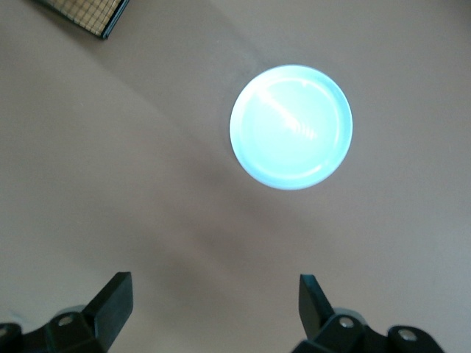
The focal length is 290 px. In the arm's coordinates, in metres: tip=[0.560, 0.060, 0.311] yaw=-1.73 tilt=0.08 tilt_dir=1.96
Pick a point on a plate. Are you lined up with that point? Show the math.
Plate: at (291, 128)
Going straight down, the gripper lands at: (242, 183)
Gap right in the picture: about 0.079 m
Gap up in the picture: about 0.090 m
Picture right, in the arm's axes = (cos(yaw), sin(yaw)) = (cos(-1.73), sin(-1.73)) = (-0.159, -0.987)
Picture up, in the arm's axes = (-sin(yaw), cos(yaw)) = (0.987, -0.159)
Move = gap right * picture right + gap up * picture up = 0.079 * (-0.159, -0.987) + 0.090 * (0.987, -0.159) = (0.076, -0.092) m
Target = tip + move = (0.560, 0.060) + (0.076, -0.092) = (0.636, -0.032) m
Length of the move = sqrt(0.076^2 + (-0.092)^2) = 0.119 m
Lined up (within 0.02 m)? 0.119 >= 0.02, so no
